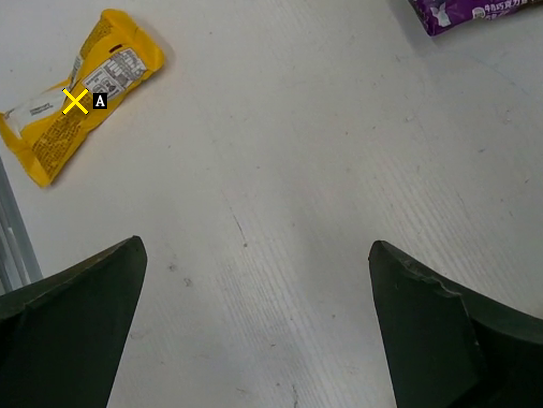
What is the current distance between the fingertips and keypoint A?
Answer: About 0.212 meters from keypoint A.
